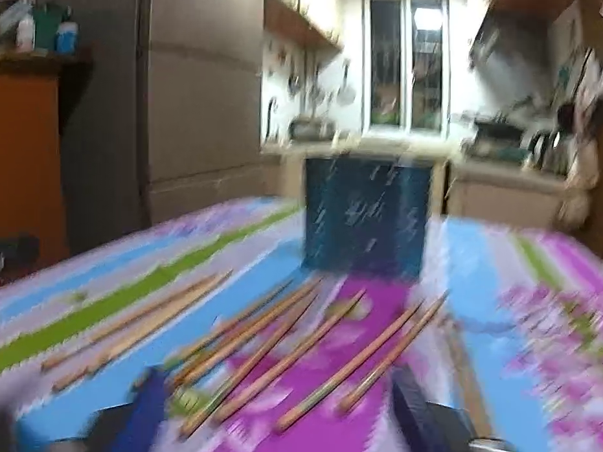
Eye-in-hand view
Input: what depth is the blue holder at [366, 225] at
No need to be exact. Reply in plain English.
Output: Its depth is about 17 in.
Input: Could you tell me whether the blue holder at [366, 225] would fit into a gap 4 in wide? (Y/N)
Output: N
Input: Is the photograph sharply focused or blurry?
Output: The photograph is noticeably blurry.
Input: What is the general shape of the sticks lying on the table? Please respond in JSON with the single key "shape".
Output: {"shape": "long and thin"}
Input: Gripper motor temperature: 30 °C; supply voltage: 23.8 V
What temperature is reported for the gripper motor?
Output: The gripper motor temperature is reported as 30 °C.
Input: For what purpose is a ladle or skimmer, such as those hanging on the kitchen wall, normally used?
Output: Cooking and serving food
